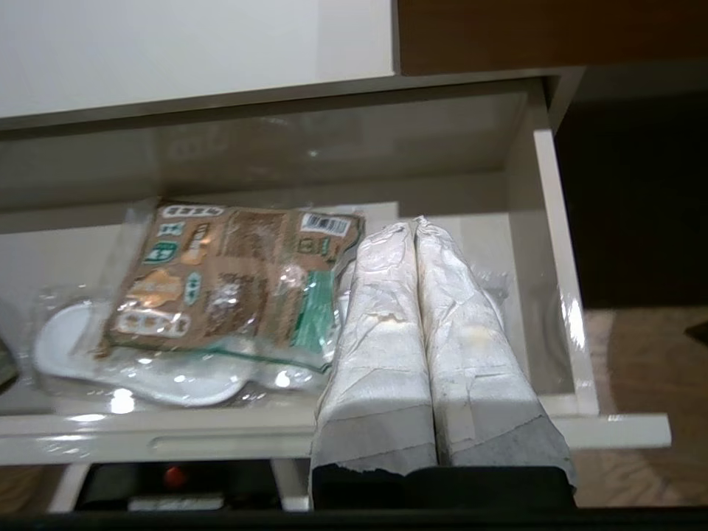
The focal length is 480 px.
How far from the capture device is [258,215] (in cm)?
53.7

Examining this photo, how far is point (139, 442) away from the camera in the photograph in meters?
0.327

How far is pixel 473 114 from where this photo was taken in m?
0.439

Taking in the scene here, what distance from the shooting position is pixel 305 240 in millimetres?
520

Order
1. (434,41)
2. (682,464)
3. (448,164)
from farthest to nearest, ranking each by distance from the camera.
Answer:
(682,464) > (448,164) > (434,41)

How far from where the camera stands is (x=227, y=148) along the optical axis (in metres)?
0.500

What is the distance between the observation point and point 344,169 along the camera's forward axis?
548 millimetres

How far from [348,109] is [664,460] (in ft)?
2.612

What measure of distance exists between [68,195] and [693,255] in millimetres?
1035

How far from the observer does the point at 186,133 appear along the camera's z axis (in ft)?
1.525

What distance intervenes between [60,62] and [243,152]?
0.177 metres

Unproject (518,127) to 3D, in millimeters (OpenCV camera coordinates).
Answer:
(161, -134, 455)

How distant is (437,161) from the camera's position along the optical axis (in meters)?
0.533

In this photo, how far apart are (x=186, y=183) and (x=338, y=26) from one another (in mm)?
276

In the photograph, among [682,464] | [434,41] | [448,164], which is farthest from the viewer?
[682,464]

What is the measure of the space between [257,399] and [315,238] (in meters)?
0.177

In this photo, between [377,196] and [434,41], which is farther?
[377,196]

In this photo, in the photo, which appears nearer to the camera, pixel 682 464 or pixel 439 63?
pixel 439 63

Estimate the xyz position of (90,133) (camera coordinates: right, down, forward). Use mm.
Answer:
(-253, -127, 463)

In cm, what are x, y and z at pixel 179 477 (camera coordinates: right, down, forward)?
(-23.5, 28.8, 64.4)

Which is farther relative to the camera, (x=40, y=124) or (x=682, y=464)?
(x=682, y=464)

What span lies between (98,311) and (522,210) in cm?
46.9

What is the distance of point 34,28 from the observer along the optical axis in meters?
0.455
